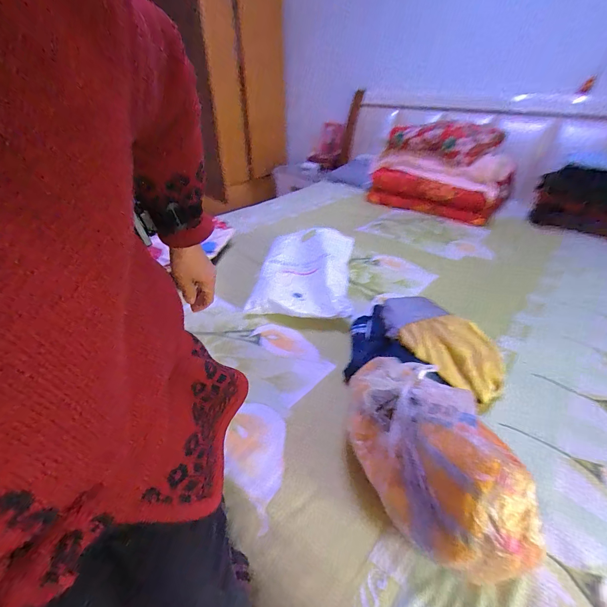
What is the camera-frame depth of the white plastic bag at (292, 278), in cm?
96.1
